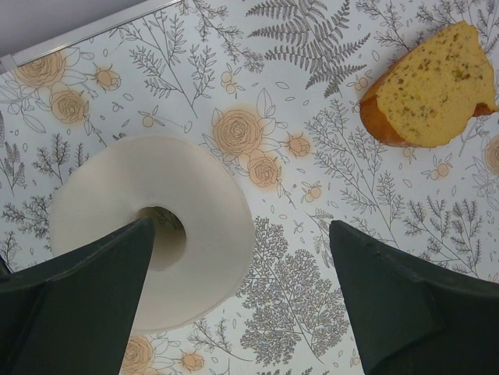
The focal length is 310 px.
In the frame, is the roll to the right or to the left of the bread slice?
Left.
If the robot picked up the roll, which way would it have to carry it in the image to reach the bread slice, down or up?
Up.
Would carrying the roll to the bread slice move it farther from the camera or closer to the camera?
Farther.
